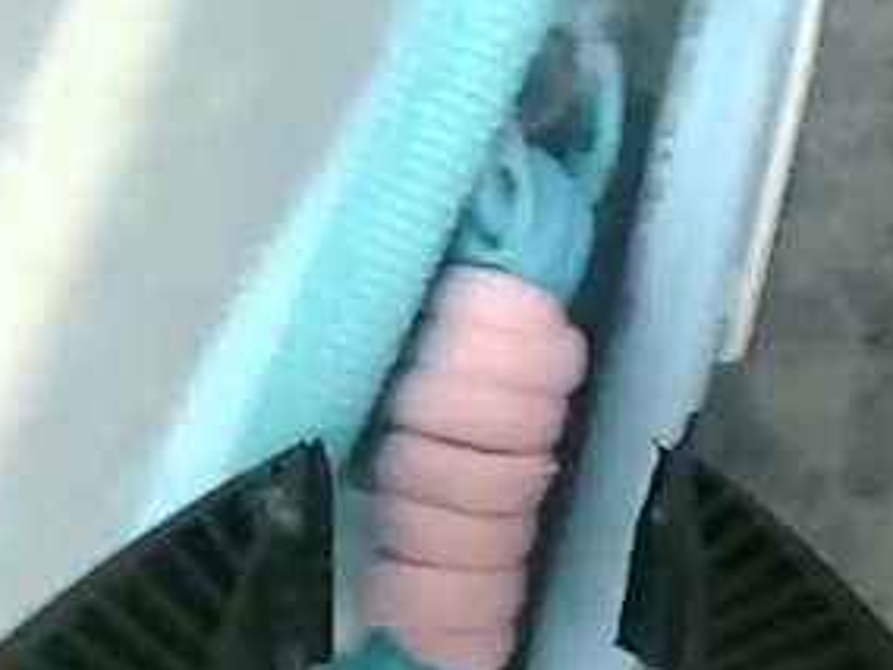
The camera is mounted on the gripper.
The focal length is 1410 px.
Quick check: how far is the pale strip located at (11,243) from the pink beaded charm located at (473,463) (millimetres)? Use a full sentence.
A straight line from the pale strip located at (11,243) to the pink beaded charm located at (473,463) would be 52 mm long.
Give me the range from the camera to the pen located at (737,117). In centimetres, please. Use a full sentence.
The distance between the lens and the pen located at (737,117) is 14.1 cm.
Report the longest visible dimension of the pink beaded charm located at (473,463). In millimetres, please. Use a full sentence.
The span of the pink beaded charm located at (473,463) along its longest direction is 37 mm.
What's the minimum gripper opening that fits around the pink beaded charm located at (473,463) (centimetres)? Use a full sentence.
The width across the pink beaded charm located at (473,463) works out to 1.7 cm.
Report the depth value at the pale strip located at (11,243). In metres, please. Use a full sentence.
The estimated depth of the pale strip located at (11,243) from the camera is 0.143 m.
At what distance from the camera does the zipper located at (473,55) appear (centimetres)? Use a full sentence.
From the lens, the zipper located at (473,55) is about 13.0 cm away.
